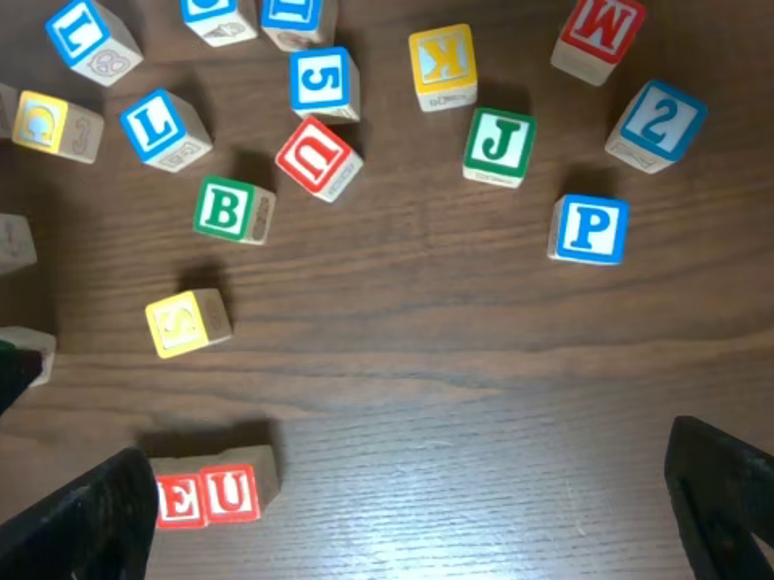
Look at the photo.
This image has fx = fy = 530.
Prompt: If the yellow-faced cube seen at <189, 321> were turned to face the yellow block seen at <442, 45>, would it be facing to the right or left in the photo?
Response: right

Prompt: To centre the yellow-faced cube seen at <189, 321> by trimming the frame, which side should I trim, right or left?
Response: right

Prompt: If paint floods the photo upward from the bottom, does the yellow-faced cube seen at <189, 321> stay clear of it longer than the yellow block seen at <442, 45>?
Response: no

